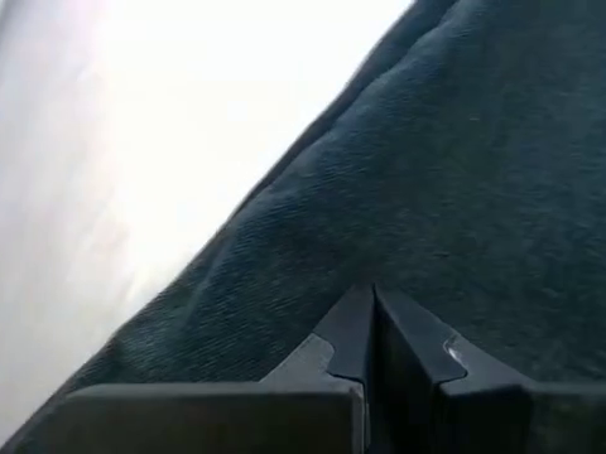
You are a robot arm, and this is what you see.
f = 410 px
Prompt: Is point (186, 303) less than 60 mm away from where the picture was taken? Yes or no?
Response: no

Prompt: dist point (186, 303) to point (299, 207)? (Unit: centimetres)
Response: approx 4.1 cm

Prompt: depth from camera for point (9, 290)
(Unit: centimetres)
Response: Roughly 12.9 cm.

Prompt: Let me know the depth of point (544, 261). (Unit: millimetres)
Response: About 112 mm.

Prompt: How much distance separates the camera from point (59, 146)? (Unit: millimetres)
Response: Estimated at 149 mm.

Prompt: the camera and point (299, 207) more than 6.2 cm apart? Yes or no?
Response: yes

